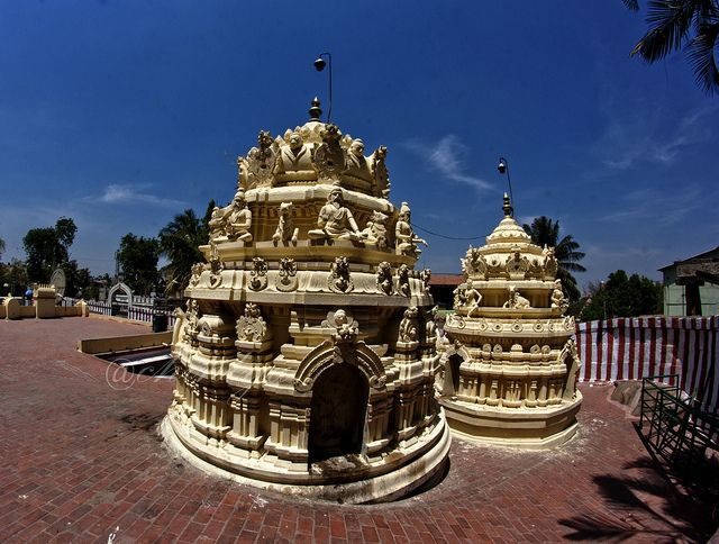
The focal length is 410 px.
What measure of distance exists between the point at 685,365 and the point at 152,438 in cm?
2066

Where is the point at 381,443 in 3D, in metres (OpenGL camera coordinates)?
(0.45, -3.51, -8.36)

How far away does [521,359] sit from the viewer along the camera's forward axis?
49.8 feet

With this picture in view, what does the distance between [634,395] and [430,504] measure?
15.3m

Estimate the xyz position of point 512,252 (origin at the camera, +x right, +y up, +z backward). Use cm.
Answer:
(614, 79, -1634)

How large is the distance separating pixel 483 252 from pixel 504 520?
1119cm

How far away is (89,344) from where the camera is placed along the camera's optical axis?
61.9 ft

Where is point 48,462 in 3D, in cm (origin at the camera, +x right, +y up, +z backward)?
(-597, -366, -785)

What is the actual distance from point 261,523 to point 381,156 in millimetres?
8372

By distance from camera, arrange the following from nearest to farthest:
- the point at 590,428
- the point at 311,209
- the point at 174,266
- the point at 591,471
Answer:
the point at 311,209, the point at 591,471, the point at 590,428, the point at 174,266

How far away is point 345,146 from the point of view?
33.9 ft

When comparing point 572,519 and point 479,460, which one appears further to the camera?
point 479,460

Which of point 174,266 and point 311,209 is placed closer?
point 311,209

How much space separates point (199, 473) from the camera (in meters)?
7.73

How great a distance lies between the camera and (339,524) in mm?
6543

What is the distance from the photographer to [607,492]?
411 inches

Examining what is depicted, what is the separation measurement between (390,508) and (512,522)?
2.54 meters

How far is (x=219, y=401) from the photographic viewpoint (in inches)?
330

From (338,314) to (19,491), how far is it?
6069 mm

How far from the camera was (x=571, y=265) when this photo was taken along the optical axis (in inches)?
1463

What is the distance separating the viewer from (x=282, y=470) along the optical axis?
736cm

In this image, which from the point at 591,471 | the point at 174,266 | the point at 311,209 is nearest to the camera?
the point at 311,209

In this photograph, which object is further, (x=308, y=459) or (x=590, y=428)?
(x=590, y=428)
